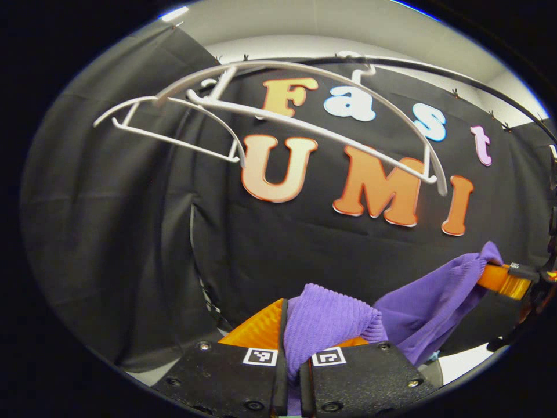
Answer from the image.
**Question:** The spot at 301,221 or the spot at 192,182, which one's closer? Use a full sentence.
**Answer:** Looking at the spot at 192,182 and the spot at 301,221, the camera sits closer to the spot at 301,221.

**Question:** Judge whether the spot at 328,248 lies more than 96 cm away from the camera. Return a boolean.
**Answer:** false

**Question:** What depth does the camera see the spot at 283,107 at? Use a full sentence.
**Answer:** In camera coordinates, the spot at 283,107 has a depth of 74.1 cm.

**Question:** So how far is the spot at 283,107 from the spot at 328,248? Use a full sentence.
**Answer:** As the crow flies, the spot at 283,107 to the spot at 328,248 is 73.7 cm.

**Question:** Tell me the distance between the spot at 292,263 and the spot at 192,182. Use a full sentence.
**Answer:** Going straight from the spot at 292,263 to the spot at 192,182 covers 67.9 cm.

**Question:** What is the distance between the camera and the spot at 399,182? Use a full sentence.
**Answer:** In camera coordinates, the spot at 399,182 has a depth of 58.8 cm.

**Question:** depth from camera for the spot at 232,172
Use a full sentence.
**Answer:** The spot at 232,172 lies at roughly 84.5 cm from the camera.

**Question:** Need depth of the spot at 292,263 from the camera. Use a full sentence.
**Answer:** The depth of the spot at 292,263 is 74.4 cm.

